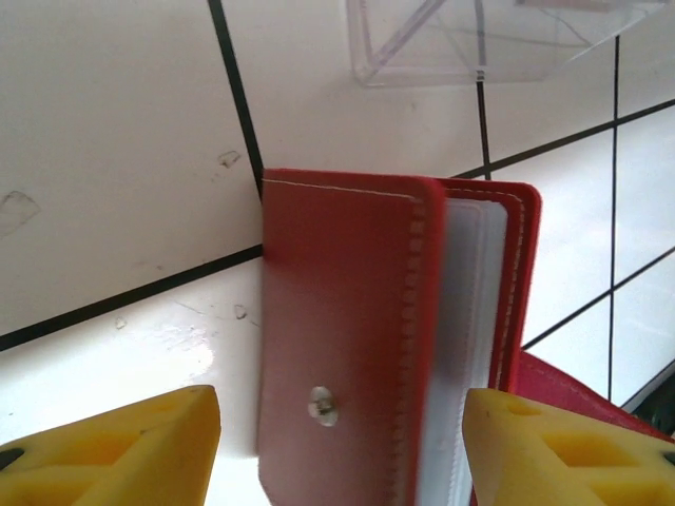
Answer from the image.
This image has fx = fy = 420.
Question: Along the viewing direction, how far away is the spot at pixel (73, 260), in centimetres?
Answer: 11

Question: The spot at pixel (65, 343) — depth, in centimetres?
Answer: 11

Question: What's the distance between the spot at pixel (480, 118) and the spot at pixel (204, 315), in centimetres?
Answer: 13

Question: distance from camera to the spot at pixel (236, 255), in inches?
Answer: 5

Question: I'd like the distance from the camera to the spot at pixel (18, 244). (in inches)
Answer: 4

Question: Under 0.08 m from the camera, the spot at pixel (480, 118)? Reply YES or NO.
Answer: NO

